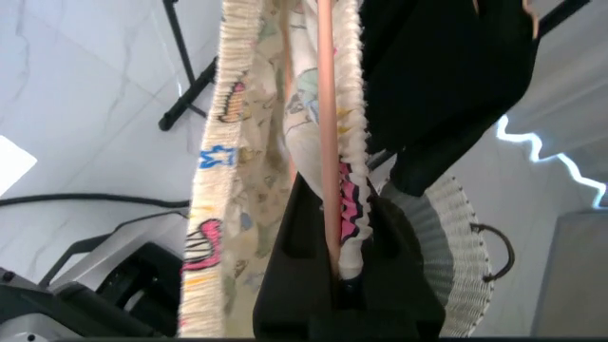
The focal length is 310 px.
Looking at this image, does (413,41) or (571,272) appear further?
(571,272)

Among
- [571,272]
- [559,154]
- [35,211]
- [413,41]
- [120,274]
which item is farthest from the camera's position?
[559,154]

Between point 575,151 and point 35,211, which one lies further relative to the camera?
point 575,151

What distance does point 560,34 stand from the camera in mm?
1053

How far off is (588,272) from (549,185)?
16.75 inches

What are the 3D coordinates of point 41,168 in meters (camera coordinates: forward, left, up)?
(1.052, 0.904, 0.008)

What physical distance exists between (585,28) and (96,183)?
1747 millimetres

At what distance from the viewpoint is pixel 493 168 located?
139.6 cm

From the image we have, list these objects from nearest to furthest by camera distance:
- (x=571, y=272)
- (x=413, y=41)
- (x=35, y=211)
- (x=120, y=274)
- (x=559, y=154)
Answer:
1. (x=413, y=41)
2. (x=120, y=274)
3. (x=35, y=211)
4. (x=571, y=272)
5. (x=559, y=154)

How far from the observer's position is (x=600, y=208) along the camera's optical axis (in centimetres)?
135.5

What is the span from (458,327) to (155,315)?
78.8cm

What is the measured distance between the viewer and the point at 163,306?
32.45 inches

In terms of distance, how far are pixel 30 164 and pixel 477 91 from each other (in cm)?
133.9

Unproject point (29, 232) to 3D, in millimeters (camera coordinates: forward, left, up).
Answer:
(996, 895, -202)

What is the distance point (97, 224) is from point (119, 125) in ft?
1.214

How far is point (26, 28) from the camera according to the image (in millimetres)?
1172

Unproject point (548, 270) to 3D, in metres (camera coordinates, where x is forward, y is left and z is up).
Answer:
(1.290, -1.060, -0.426)

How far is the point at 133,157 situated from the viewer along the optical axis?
1.124 meters

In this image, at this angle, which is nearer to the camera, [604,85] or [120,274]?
[120,274]

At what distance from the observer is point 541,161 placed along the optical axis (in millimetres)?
1451

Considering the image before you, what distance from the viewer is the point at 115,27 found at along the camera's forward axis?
1242 mm

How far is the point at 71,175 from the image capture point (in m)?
1.065

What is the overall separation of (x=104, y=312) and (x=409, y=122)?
55.7 centimetres
